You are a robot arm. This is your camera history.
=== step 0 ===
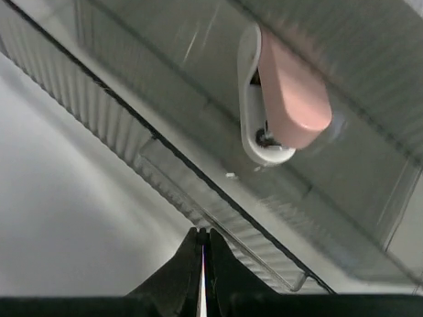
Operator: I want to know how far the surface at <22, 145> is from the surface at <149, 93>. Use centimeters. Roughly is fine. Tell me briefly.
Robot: It comes to 8cm.
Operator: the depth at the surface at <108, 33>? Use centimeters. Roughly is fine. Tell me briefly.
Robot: Maybe 20cm.
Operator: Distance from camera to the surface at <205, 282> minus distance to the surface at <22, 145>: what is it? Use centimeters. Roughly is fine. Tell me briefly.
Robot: Depth difference is -11cm.
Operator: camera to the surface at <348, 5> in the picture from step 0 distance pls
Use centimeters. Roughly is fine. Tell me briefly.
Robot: Roughly 11cm from the viewpoint.
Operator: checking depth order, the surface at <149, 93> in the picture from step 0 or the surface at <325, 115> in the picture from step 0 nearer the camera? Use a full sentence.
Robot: The surface at <325, 115> in the picture from step 0 is nearer the lens.
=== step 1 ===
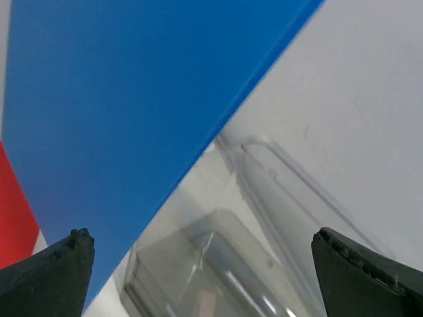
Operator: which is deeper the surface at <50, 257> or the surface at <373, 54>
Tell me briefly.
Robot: That would be the surface at <373, 54>.
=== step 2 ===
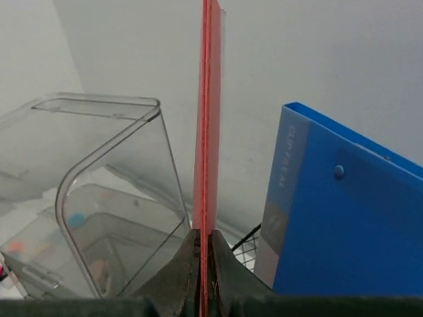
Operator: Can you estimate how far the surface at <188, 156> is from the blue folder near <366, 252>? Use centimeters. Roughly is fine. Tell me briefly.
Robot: Looks like 60cm.
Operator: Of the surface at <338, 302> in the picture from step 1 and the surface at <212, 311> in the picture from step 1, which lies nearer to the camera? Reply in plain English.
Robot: Should be the surface at <338, 302> in the picture from step 1.
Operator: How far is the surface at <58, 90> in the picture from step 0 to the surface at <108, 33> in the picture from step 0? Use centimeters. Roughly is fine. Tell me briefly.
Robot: It comes to 4cm.
